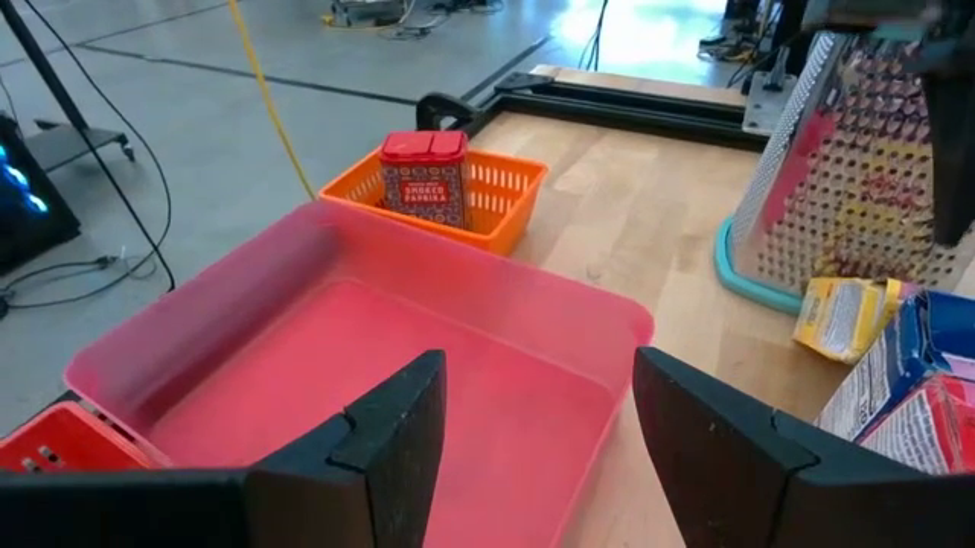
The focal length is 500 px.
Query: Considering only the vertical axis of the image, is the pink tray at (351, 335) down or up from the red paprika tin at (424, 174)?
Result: down
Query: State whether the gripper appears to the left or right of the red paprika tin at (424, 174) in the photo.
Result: right
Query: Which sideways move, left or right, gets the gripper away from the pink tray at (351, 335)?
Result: right
